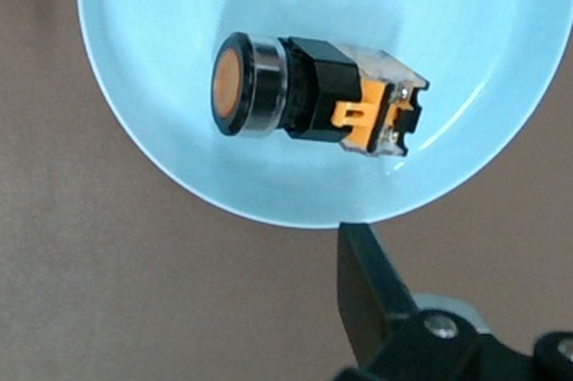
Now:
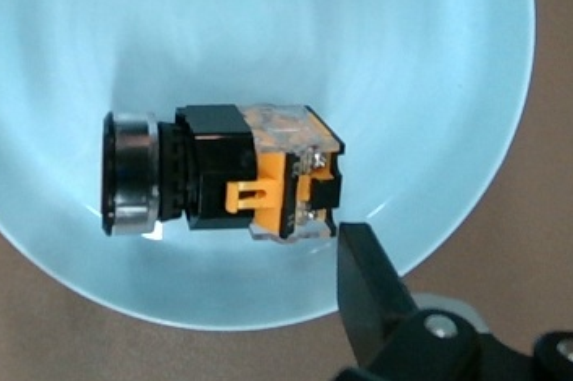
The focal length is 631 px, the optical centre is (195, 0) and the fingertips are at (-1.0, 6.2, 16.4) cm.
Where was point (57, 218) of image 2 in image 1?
[158, 118]
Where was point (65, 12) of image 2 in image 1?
out of view
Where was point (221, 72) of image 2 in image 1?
[315, 12]
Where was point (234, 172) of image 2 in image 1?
[347, 94]
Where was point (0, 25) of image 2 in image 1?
out of view
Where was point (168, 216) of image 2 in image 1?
[282, 124]
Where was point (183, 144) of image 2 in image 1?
[301, 67]
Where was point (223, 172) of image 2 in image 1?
[338, 92]
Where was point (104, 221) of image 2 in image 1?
[233, 122]
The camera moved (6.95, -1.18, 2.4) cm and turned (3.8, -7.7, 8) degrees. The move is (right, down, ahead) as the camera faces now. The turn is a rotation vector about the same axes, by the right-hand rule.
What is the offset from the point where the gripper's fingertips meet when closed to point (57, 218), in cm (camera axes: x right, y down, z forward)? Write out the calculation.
Same point in image 1: (158, 118)
Lens distortion: small
Without the rotation = (158, 118) rotated by (-3.8, 7.7, -8) degrees = (263, 160)
Shift in x = 263 - 57 = 206 px
Pixels from centre = 263 - 195 = 68 px
Depth = (focal length · move right - pixels from centre · move ahead) / shift = (631 · 6.95 - 68 · 2.4) / 206 = (4385.45 - 163.2) / 206 = 4222.25 / 206 = 20.5 cm
Right of the camera = (x - centre x) · depth / focal length = (57 - 195) · 20.5 / 631 = -4.5 cm
Down from the camera = (y - centre y) · depth / focal length = (218 - 0) · 20.5 / 631 = 7.1 cm
Offset = (right, down, depth) - fingertips = (-4.5, 7.1, 20.5) - (-1.0, 6.2, 16.4) = (-3.5, 0.9, 4.1) cm
Is that point where the fingertips would close? no
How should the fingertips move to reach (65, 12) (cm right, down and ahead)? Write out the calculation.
Same point in image 1: out of view, so can't triangulate
Depth ≈ 20.3 cm
Right of the camera = (x - centre x) · depth / focal length = (65 - 195) · 20.3 / 631 = -4.2 cm
Down from the camera = (y - centre y) · depth / focal length = (12 - 0) · 20.3 / 631 = 0.4 cm
Offset = (right, down, depth) - fingertips = (-4.2, 0.4, 20.3) - (-1.0, 6.2, 16.4) = (-3.2, -5.8, 3.9) cm
Is that point where the fingertips would close? no
